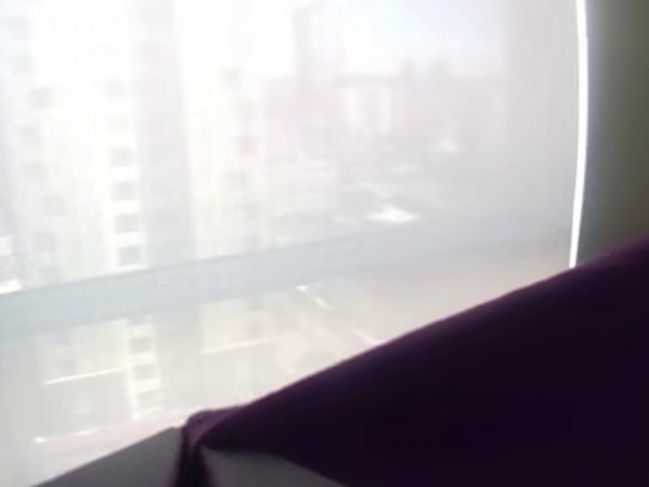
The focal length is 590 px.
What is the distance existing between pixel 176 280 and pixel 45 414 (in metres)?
0.316

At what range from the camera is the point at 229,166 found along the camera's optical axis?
3.003 ft

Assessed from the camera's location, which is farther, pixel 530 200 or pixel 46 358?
pixel 530 200

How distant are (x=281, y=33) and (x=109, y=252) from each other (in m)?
0.445

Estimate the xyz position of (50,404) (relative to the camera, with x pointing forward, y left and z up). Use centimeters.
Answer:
(85.5, 44.0, -26.3)

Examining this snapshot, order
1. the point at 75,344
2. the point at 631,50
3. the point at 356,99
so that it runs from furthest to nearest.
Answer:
the point at 631,50, the point at 356,99, the point at 75,344

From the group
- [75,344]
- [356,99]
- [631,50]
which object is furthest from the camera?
[631,50]

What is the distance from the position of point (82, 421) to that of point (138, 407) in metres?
0.100

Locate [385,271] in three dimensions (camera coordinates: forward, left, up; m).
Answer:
(1.104, -0.116, -0.051)

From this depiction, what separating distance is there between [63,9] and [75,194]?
11.06 inches

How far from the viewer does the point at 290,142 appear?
955 millimetres

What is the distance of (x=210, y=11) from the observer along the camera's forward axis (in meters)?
0.845

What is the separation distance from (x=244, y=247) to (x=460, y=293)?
0.498 meters

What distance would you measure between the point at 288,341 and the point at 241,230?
0.226 metres

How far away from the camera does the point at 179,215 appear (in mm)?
894

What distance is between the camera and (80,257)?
0.833 m

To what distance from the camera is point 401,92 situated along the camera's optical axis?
1.034 metres

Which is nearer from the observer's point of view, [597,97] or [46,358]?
[46,358]

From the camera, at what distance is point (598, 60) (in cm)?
124.1

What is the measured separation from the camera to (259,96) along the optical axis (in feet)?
2.994

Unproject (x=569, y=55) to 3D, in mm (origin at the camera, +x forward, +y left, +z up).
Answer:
(1227, -582, 430)

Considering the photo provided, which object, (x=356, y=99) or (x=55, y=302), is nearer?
(x=55, y=302)

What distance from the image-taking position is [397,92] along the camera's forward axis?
1.031 meters
